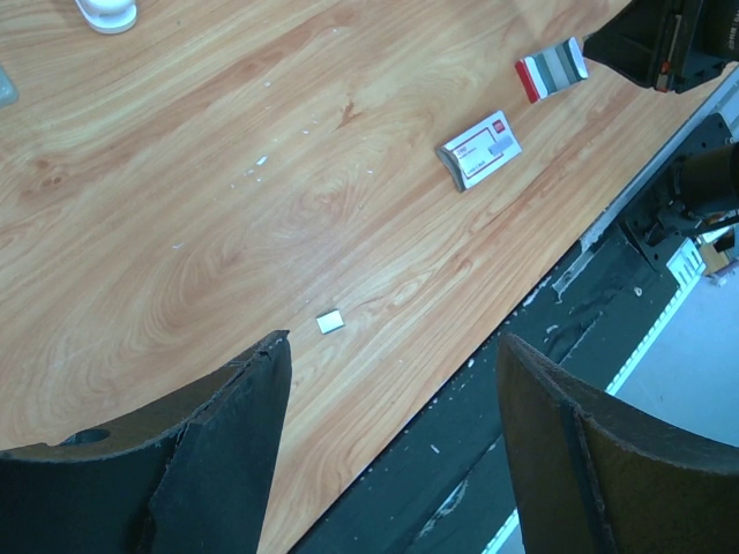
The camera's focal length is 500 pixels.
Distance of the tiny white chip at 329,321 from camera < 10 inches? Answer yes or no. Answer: no
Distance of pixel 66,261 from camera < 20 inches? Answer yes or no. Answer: yes
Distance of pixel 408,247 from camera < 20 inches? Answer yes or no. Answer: yes
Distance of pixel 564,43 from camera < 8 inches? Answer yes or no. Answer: no
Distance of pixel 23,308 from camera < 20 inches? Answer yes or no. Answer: yes
